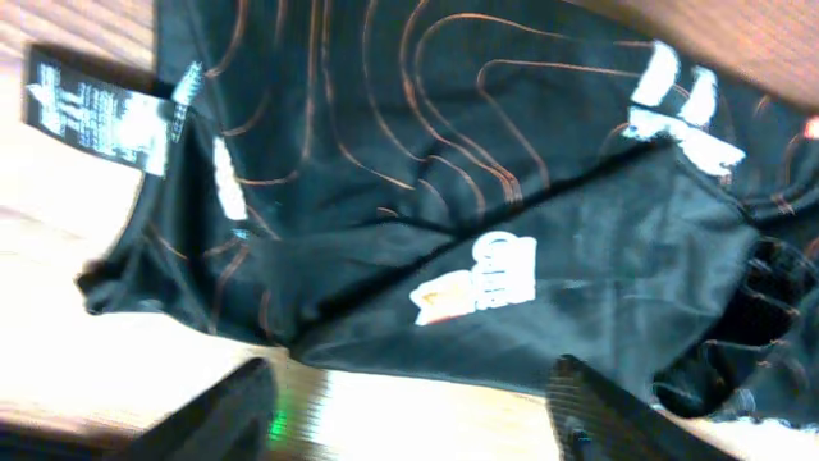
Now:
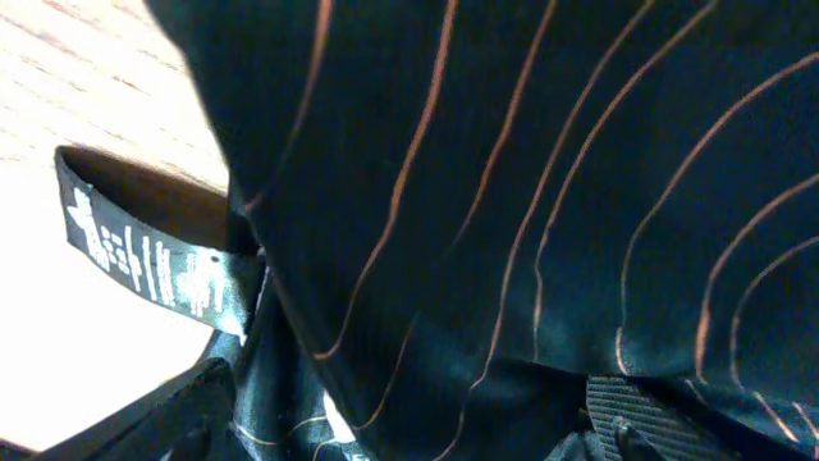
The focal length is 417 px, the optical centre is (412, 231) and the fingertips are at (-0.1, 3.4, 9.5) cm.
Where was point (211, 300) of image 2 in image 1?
[141, 142]
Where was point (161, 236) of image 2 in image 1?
[108, 86]
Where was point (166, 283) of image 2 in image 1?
[108, 131]
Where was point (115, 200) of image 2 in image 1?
[73, 67]
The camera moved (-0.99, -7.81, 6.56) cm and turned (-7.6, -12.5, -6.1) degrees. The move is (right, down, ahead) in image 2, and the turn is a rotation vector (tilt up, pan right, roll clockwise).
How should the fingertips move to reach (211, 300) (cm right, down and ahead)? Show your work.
In image 1: (141, 142)
Lens distortion: small
Without the rotation = (141, 142) rotated by (7.6, 12.5, 6.1) degrees = (261, 73)
Disparity in y = 73 - 300 = -227 px
Pixels from centre = 73 - 231 = -158 px
Depth = (focal length × move down - pixels from centre × move ahead) / disparity = (417 × (-7.81) - (-158) × 6.56) / (-227) = (-3256.77 - (-1036.48)) / (-227) = -2220.29 / (-227) = 9.8 cm
Right of the camera = (x - centre x) × depth / focal length = (211 - 412) × 9.8 / 417 = -4.7 cm
Down from the camera = (y - centre y) × depth / focal length = (300 - 231) × 9.8 / 417 = 1.6 cm
Offset = (right, down, depth) - fingertips = (-4.7, 1.6, 9.8) - (-0.1, 3.4, 9.5) = (-4.6, -1.8, 0.3) cm
Between the fingers? maybe
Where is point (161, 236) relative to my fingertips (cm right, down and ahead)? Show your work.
In image 1: (108, 86)
Lens distortion: small
Without the rotation = (108, 86) rotated by (7.6, 12.5, 6.1) degrees = (235, 17)
Disparity in y = 17 - 236 = -219 px
Pixels from centre = 17 - 231 = -214 px
Depth = (focal length × move down - pixels from centre × move ahead) / disparity = (417 × (-7.81) - (-214) × 6.56) / (-219) = (-3256.77 - (-1403.84)) / (-219) = -1852.93 / (-219) = 8.5 cm
Right of the camera = (x - centre x) × depth / focal length = (161 - 412) × 8.5 / 417 = -5.1 cm
Down from the camera = (y - centre y) × depth / focal length = (236 - 231) × 8.5 / 417 = 0.1 cm
Offset = (right, down, depth) - fingertips = (-5.1, 0.1, 8.5) - (-0.1, 3.4, 9.5) = (-5.0, -3.3, -1.0) cm
Between the fingers? no
